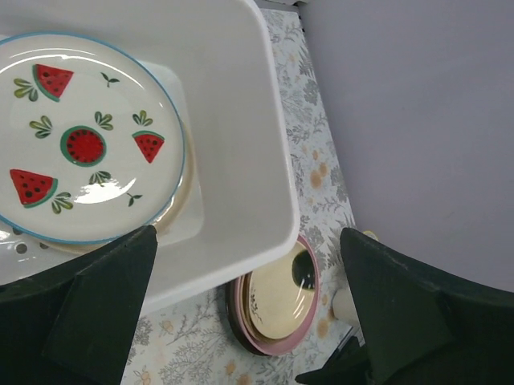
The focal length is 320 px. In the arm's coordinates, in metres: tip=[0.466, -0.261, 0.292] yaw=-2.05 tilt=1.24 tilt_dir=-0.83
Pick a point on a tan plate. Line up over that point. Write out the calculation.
Tan plate: at (165, 220)
Spot straight below the gripper: (84, 248)
Gap right in the picture ≈ 0.084 m
Gap up in the picture ≈ 0.037 m
Picture right, in the arm's axes = (cos(yaw), sin(yaw)) = (cos(-2.05), sin(-2.05)) = (-0.461, -0.887)
Picture up, in the arm's axes = (-sin(yaw), cos(yaw)) = (0.887, -0.461)
Move = gap right × picture right + gap up × picture up = 0.084 × (-0.461, -0.887) + 0.037 × (0.887, -0.461) = (-0.006, -0.092) m
Goal = tip + move = (0.466, -0.261) + (-0.006, -0.092) = (0.460, -0.353) m
Distance to move = √((-0.006)² + (-0.092)²) = 0.092 m
Lined up already (within 0.02 m)? 0.092 ≥ 0.02, so no
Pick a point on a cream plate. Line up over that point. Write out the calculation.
Cream plate: at (93, 140)
Spot straight below the gripper: (84, 248)
Gap right in the picture ≈ -0.006 m (measured in the arm's xy plane; from this camera angle, the point appears right of the landing spot)
Gap up in the picture ≈ 0.109 m
Picture right, in the arm's axes = (cos(yaw), sin(yaw)) = (cos(-2.05), sin(-2.05)) = (-0.461, -0.887)
Picture up, in the arm's axes = (-sin(yaw), cos(yaw)) = (0.887, -0.461)
Move = gap right × picture right + gap up × picture up = -0.006 × (-0.461, -0.887) + 0.109 × (0.887, -0.461) = (0.099, -0.045) m
Goal = tip + move = (0.466, -0.261) + (0.099, -0.045) = (0.565, -0.306) m
Distance to move = √(0.099² + (-0.045)²) = 0.109 m
Lined up already (within 0.02 m)? 0.109 ≥ 0.02, so no
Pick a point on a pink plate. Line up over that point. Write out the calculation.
Pink plate: at (283, 346)
Spot straight below the gripper: (84, 248)
Gap right in the picture ≈ 0.309 m
Gap up in the picture ≈ -0.139 m
Picture right, in the arm's axes = (cos(yaw), sin(yaw)) = (cos(-2.05), sin(-2.05)) = (-0.461, -0.887)
Picture up, in the arm's axes = (-sin(yaw), cos(yaw)) = (0.887, -0.461)
Move = gap right × picture right + gap up × picture up = 0.309 × (-0.461, -0.887) + (-0.139) × (0.887, -0.461) = (-0.266, -0.210) m
Goal = tip + move = (0.466, -0.261) + (-0.266, -0.210) = (0.200, -0.471) m
Distance to move = √((-0.266)² + (-0.210)²) = 0.339 m
Lined up already (within 0.02 m)? 0.339 ≥ 0.02, so no
